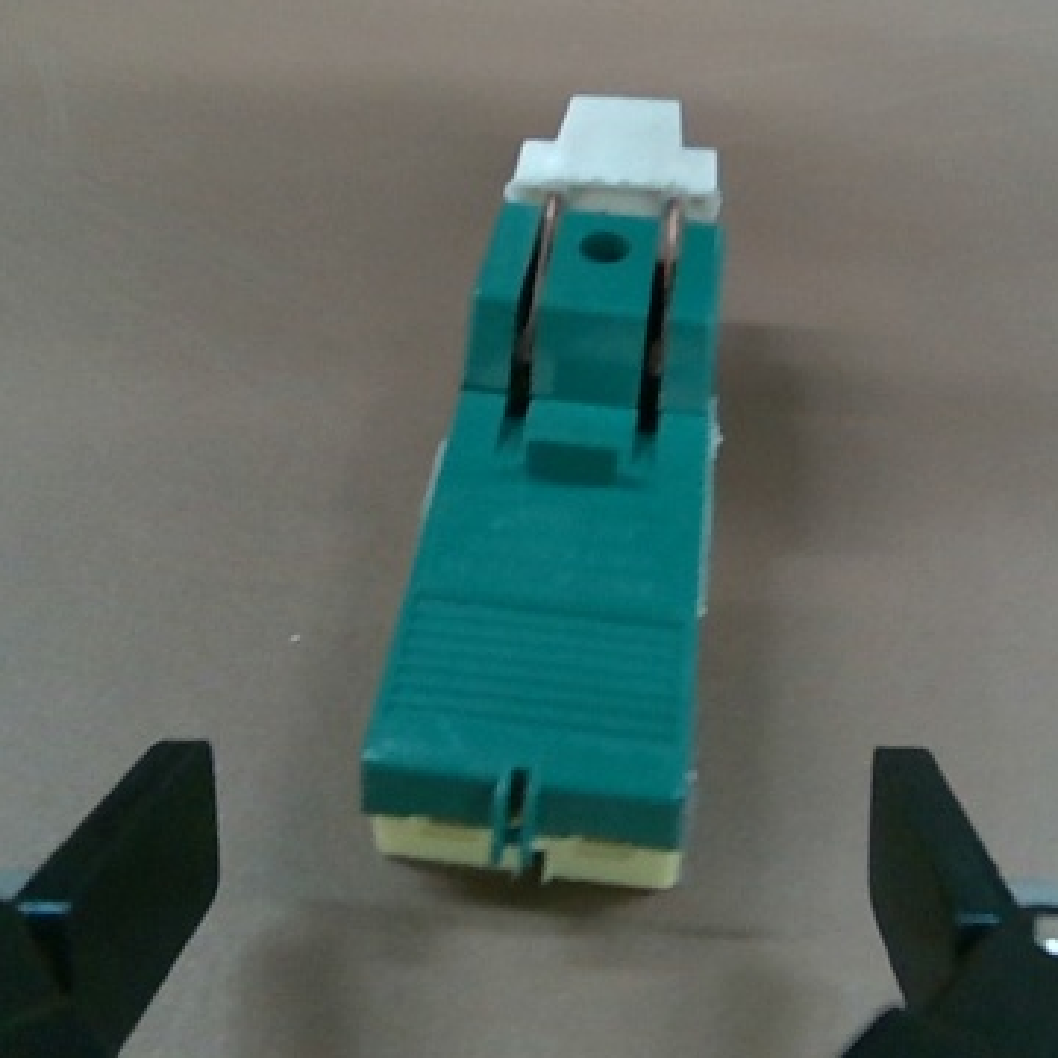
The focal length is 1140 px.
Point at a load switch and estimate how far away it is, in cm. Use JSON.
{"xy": [562, 606], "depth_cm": 16.5}
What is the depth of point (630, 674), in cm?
15.8
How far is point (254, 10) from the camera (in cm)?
34.9
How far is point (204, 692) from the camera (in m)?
0.185
